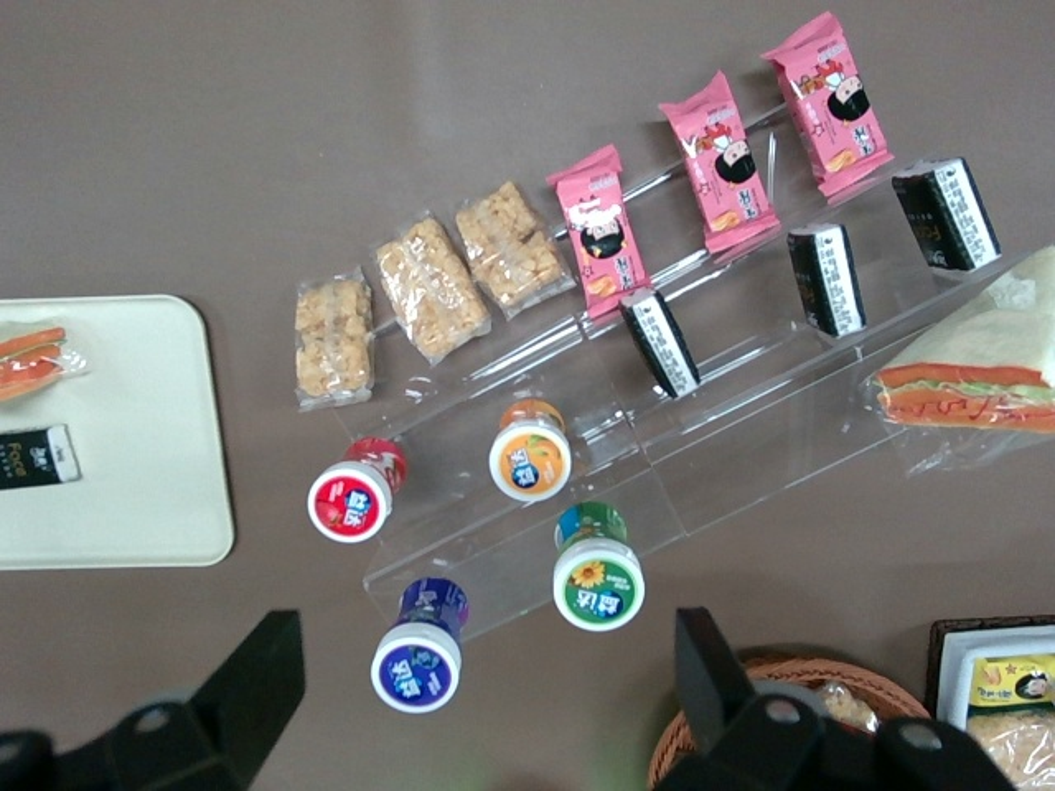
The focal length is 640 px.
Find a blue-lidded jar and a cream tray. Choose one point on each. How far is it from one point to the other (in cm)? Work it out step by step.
Blue-lidded jar: at (416, 664), depth: about 39.3 cm
Cream tray: at (116, 462), depth: about 61.1 cm
Offset in the image plane: about 34.8 cm
Depth offset = 61.1 - 39.3 = 21.8 cm
Total distance = sqrt(offset in the image plane^2 + depth offset^2) = sqrt(34.8^2 + 21.8^2) = 41.1 cm
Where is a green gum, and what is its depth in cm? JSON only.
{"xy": [597, 580], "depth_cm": 37.7}
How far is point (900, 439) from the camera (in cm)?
42.3
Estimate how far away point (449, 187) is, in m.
0.551
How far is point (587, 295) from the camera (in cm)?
50.9
